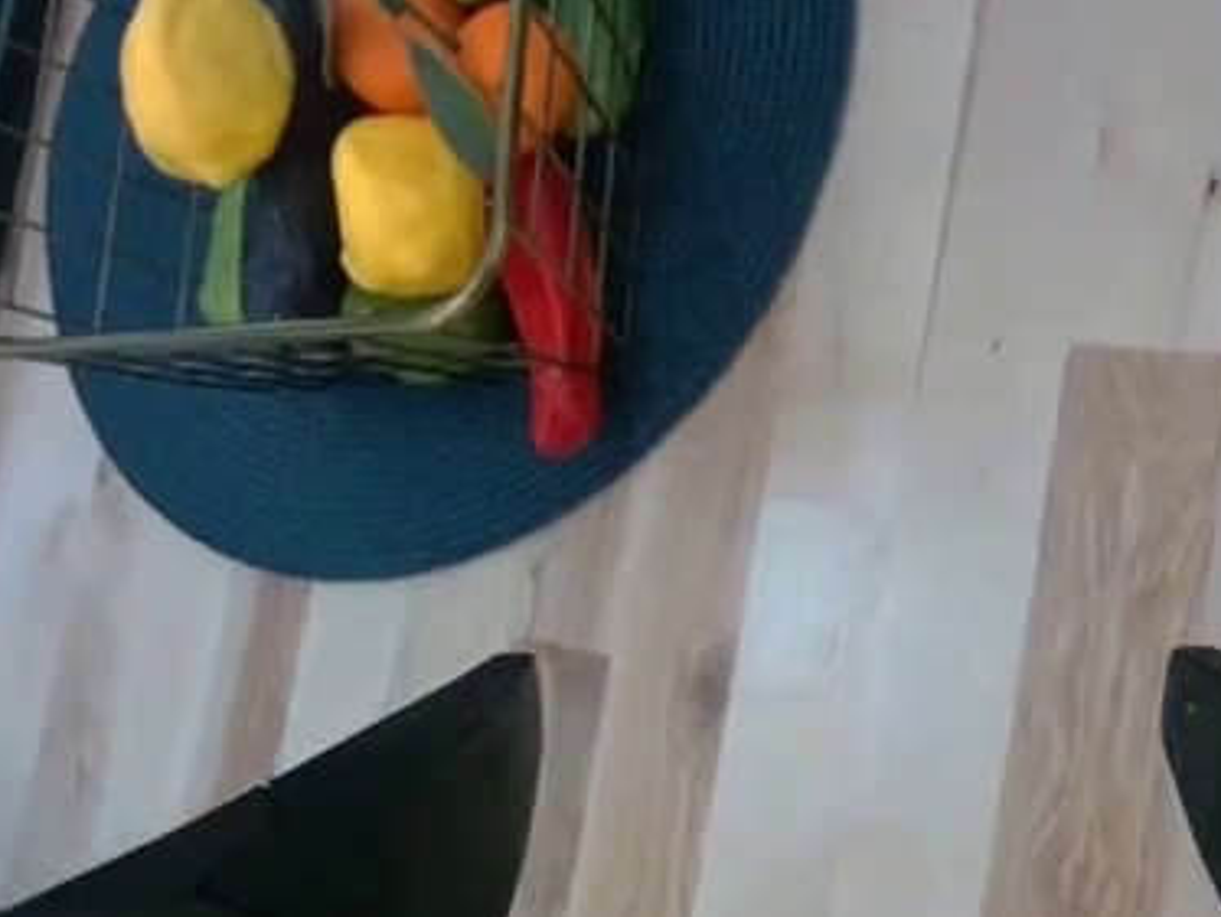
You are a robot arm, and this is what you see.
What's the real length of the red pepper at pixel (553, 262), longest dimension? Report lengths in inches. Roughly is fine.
4

